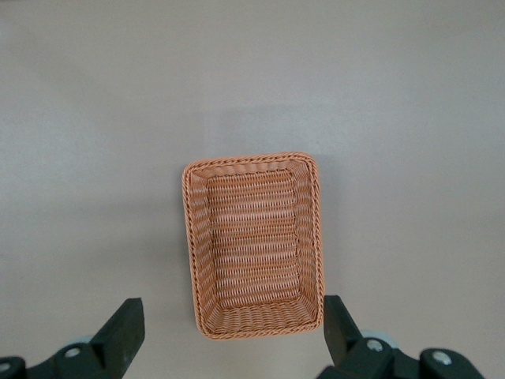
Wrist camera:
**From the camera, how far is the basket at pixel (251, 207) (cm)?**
approximately 60.6cm

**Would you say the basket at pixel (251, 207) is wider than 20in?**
no

